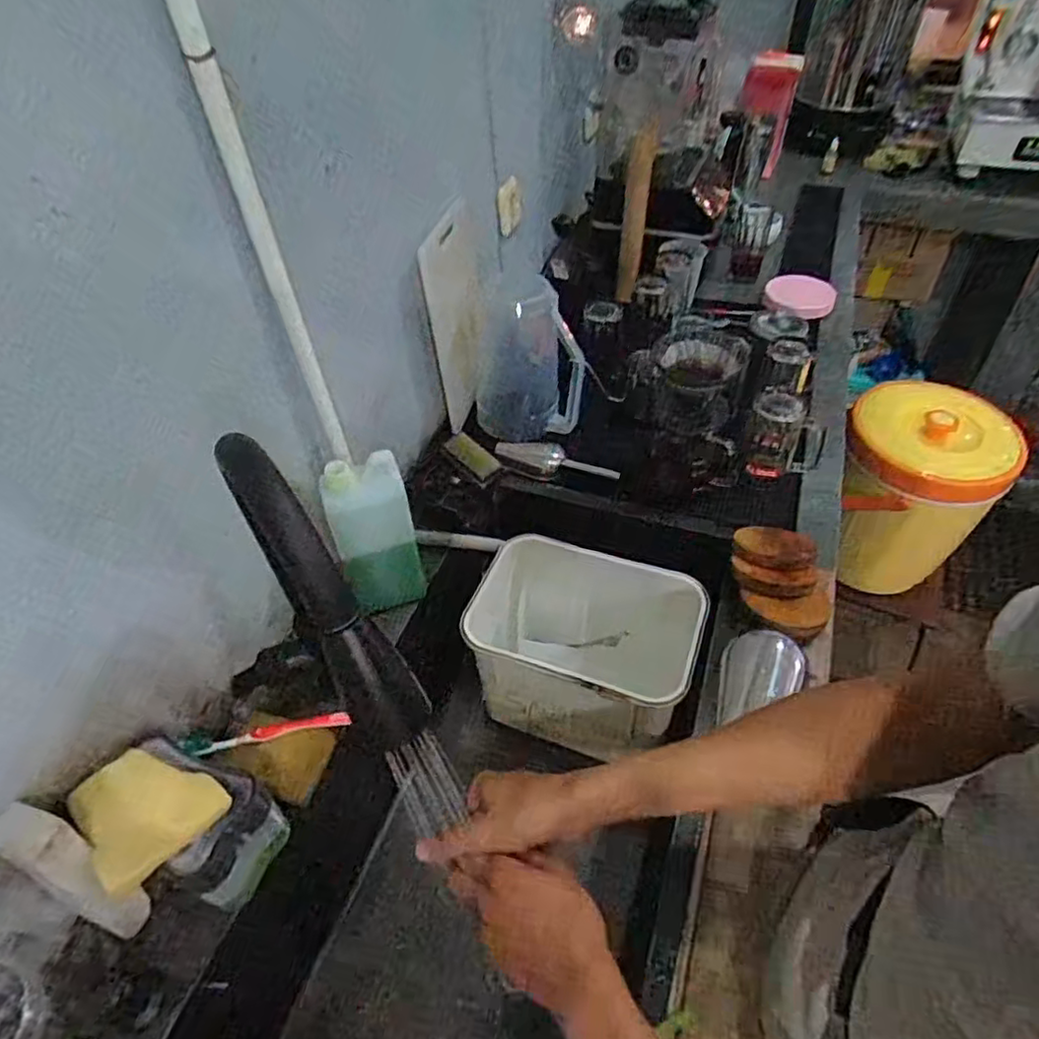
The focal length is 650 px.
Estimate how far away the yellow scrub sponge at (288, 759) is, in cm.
65.2
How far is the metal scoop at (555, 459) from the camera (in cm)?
94.4
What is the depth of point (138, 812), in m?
0.521
